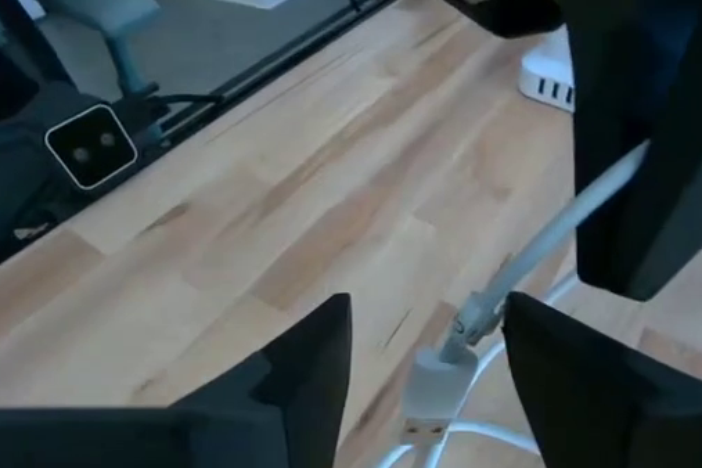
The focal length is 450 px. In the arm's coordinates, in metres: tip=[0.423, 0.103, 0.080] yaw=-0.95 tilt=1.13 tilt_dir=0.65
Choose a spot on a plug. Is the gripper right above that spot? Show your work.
Plug: at (434, 393)
Where the gripper would land: (429, 446)
Gap right in the image ~ -0.001 m
Gap up in the image ~ -0.017 m (as if seen from straight overhead; perspective puts the point's pixel above the landing spot)
Image right, in the arm's axes = (cos(yaw), sin(yaw)) = (cos(-0.95), sin(-0.95)) = (0.582, -0.813)
Image up, in the arm's axes = (-sin(yaw), cos(yaw)) = (0.813, 0.582)
Move = gap right * image right + gap up * image up = -0.001 * (0.582, -0.813) + (-0.017) * (0.813, 0.582) = (-0.014, -0.009) m
New position = tip + move = (0.423, 0.103) + (-0.014, -0.009) = (0.409, 0.094) m
Distance to move = sqrt((-0.014)**2 + (-0.009)**2) = 0.017 m
Lined up (within 0.02 m)? 0.017 < 0.02, so yes
